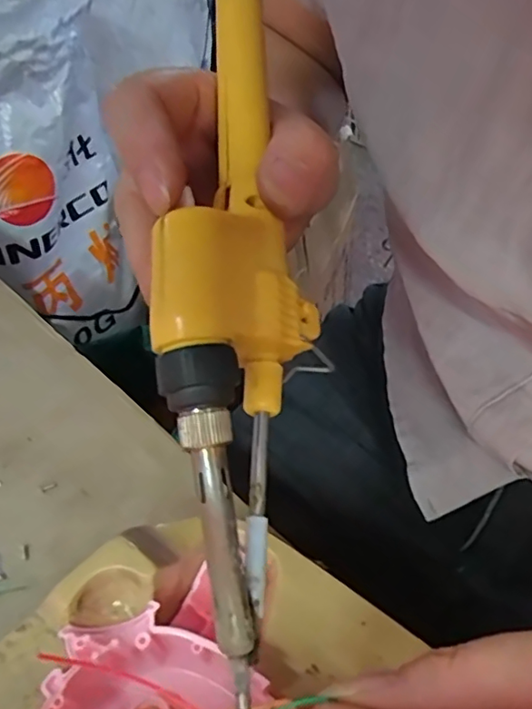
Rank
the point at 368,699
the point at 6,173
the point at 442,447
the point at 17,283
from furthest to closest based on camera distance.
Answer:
the point at 17,283
the point at 6,173
the point at 442,447
the point at 368,699

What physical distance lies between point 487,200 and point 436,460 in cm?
14.6

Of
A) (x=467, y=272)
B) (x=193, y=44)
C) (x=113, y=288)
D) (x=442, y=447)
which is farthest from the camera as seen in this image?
(x=193, y=44)

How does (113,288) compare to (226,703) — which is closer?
(226,703)

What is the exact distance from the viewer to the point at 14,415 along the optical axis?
29.8cm

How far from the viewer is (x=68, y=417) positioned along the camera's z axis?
30.0cm

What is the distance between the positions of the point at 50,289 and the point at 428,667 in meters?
0.71

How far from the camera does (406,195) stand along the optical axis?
219 millimetres

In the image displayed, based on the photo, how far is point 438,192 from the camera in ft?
0.67

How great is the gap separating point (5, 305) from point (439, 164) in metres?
0.28

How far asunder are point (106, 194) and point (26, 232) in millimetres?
157

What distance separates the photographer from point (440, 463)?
0.936 ft

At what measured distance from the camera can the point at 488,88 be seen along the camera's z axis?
0.18 meters

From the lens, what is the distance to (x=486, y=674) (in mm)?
118

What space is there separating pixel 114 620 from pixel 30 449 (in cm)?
12.4

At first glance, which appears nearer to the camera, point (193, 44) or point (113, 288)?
point (113, 288)

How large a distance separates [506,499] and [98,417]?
0.656ft

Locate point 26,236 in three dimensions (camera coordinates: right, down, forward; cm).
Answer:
(-28.8, -14.3, 68.1)

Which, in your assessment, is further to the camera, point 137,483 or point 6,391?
point 6,391

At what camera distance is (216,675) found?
182 millimetres

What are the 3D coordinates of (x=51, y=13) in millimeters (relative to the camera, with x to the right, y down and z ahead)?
(-566, -901, 1457)

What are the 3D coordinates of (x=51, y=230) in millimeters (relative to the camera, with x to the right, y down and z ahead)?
(-268, -156, 705)

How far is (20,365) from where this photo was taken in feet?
1.05
